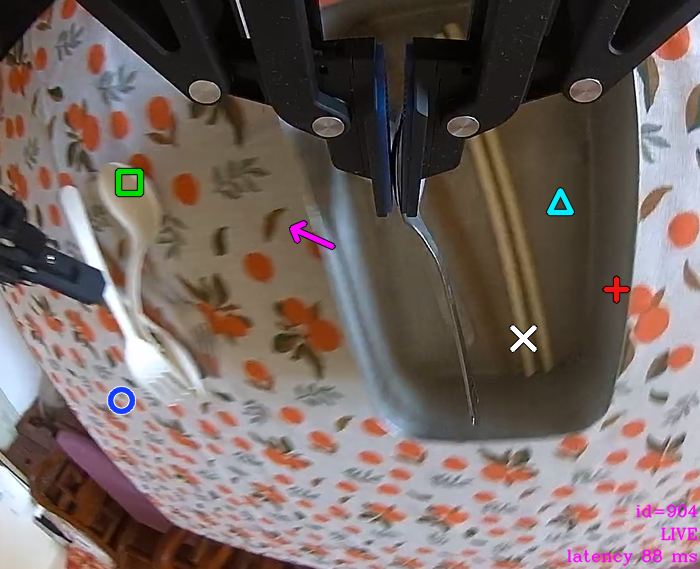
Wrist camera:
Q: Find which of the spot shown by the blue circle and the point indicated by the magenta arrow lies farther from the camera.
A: The spot shown by the blue circle
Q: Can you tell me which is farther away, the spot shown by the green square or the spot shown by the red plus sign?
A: The spot shown by the green square
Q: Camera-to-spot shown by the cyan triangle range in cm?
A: Approximately 16.8 cm
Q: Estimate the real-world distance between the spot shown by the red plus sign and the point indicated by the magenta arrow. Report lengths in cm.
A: Approximately 16.9 cm
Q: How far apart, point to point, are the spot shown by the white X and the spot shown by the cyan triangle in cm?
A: Approximately 8.3 cm
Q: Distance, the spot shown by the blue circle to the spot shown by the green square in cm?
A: Approximately 31.2 cm
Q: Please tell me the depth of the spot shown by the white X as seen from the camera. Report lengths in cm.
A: Approximately 20.9 cm
